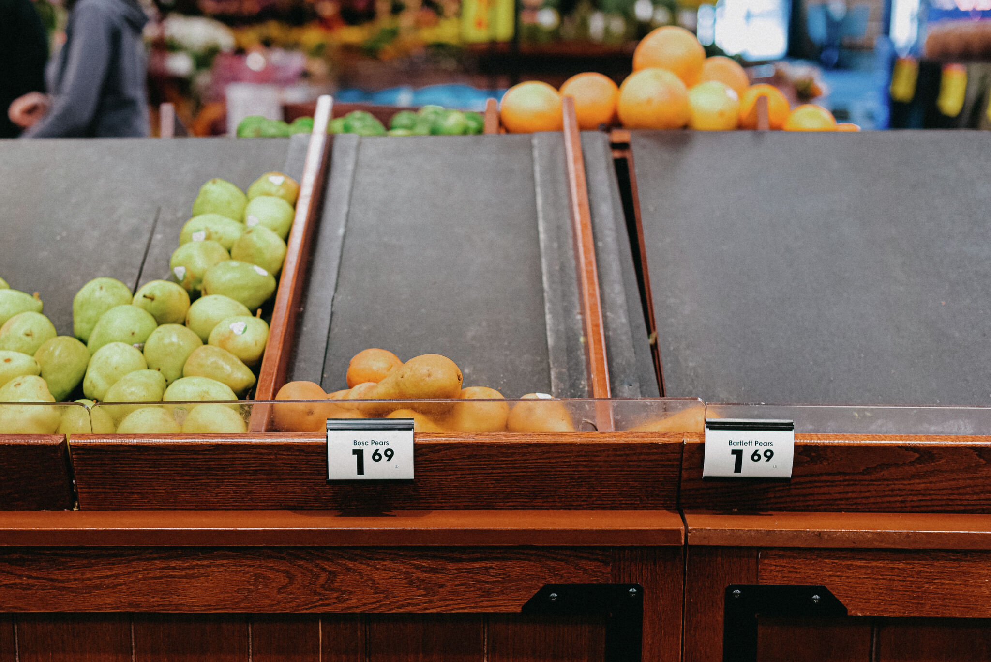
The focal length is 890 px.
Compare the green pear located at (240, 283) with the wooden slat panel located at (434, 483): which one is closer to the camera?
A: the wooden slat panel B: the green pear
A

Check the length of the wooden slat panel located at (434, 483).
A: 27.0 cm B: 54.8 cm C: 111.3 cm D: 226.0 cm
B

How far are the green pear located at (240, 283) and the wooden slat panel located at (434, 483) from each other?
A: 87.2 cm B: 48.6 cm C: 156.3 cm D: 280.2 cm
B

